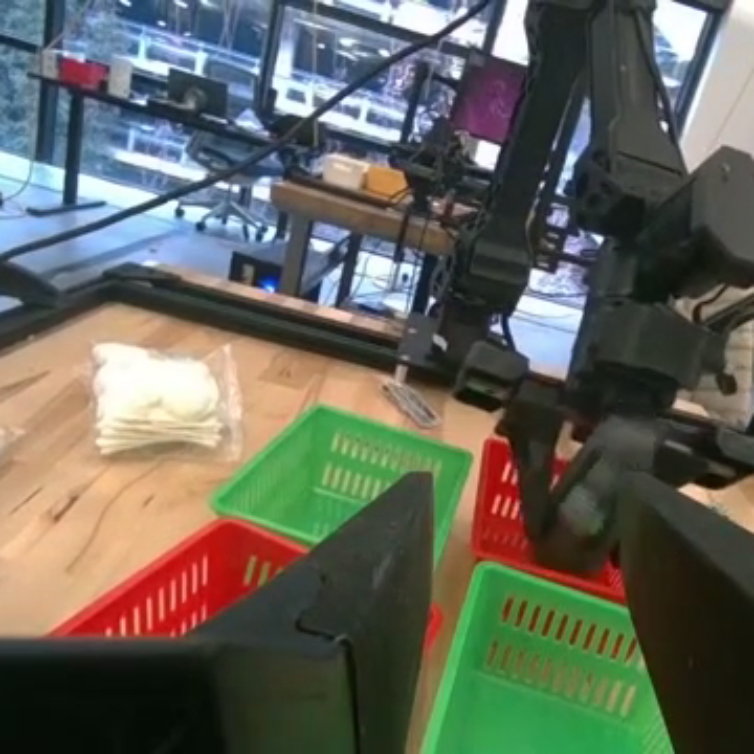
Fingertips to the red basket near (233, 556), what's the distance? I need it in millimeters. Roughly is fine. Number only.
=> 245
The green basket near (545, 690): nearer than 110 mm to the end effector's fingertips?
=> No.
